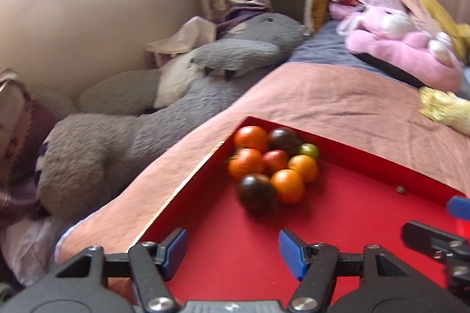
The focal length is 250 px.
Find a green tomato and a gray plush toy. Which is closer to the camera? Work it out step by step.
Green tomato: pixel (309, 149), depth ≈ 28.0 cm
Gray plush toy: pixel (94, 154), depth ≈ 54.8 cm
Depths: 28.0 < 54.8
Closer to the camera: green tomato
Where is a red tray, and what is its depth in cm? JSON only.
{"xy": [355, 206], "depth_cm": 25.1}
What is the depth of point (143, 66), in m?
1.107
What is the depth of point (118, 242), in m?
0.222
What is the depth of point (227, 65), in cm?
76.1
